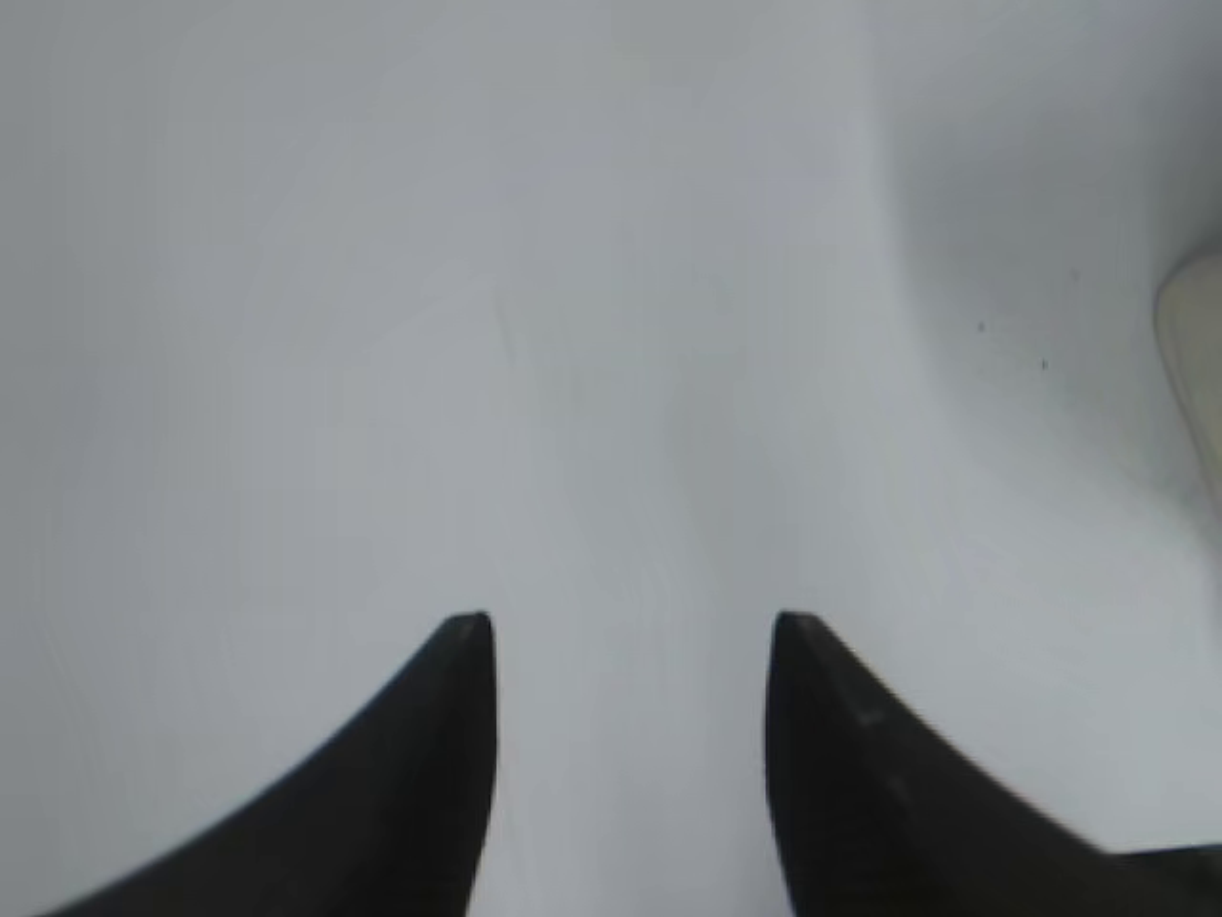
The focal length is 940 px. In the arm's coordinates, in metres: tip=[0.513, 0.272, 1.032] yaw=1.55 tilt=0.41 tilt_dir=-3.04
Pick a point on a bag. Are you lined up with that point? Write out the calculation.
Bag: at (1194, 354)
Where the gripper would land: (652, 543)
Error right in the image ≈ 0.189 m
Error up in the image ≈ 0.073 m
Image right, in the arm's axes = (cos(yaw), sin(yaw)) = (cos(1.55), sin(1.55)) = (0.021, 1.000)
Image up, in the arm's axes = (-sin(yaw), cos(yaw)) = (-1.000, 0.021)
Move = error right * image right + error up * image up = 0.189 * (0.021, 1.000) + 0.073 * (-1.000, 0.021) = (-0.069, 0.191) m
Target = tip + move = (0.513, 0.272) + (-0.069, 0.191) = (0.444, 0.463) m
Length of the move = sqrt((-0.069)^2 + 0.191^2) = 0.203 m
Lined up (within 0.02 m)? 0.203 >= 0.02, so no
